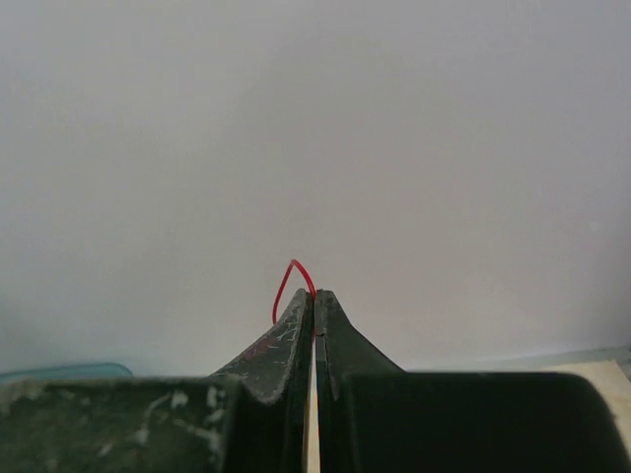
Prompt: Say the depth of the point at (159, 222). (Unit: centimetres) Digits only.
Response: 54.7

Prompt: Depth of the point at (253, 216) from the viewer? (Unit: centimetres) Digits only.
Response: 53.7

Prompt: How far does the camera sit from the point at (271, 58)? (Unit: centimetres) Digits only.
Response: 44.1

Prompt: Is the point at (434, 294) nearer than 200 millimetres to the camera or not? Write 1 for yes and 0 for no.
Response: 0

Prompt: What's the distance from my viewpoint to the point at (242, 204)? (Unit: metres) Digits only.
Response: 0.529

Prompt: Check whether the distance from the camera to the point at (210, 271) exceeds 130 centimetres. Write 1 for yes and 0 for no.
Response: 0

